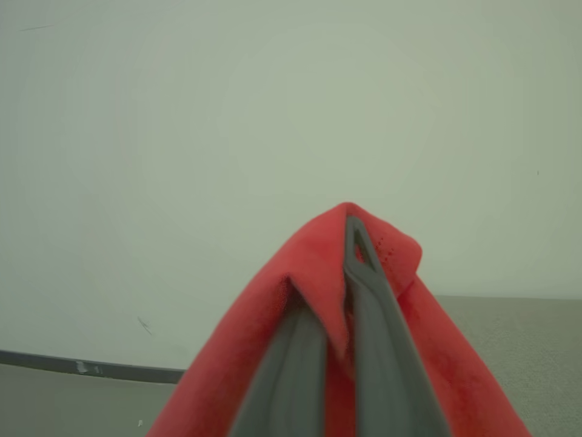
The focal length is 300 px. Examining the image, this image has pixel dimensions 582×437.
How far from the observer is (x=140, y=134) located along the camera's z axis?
619 mm

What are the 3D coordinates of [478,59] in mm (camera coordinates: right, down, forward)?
(307, -262, 448)

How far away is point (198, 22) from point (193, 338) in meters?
0.679

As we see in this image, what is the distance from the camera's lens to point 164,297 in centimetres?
73.6

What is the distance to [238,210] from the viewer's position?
0.629m

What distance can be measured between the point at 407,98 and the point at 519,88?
0.184 m

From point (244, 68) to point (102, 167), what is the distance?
366 millimetres

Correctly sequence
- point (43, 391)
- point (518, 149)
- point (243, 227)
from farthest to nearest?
point (43, 391) > point (243, 227) > point (518, 149)

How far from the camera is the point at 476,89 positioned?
46.3 centimetres

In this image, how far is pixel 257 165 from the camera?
59.1 cm

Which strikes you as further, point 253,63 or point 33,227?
point 33,227

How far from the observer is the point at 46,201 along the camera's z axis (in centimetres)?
70.7

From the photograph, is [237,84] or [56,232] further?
[56,232]

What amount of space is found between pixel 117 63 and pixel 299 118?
35.6 centimetres

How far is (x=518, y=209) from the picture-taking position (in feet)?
1.669

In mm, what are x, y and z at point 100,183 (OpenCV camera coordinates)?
(-396, -74, 670)

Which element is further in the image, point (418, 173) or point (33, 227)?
point (33, 227)

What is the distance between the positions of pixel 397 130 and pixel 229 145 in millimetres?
316

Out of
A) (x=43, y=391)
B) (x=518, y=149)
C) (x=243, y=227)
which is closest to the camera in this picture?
(x=518, y=149)

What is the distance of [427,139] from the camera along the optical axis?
1.662ft

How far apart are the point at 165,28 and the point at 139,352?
74.7 centimetres

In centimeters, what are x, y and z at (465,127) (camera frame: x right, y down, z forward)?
(30.6, -16.0, 48.6)

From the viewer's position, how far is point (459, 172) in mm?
512
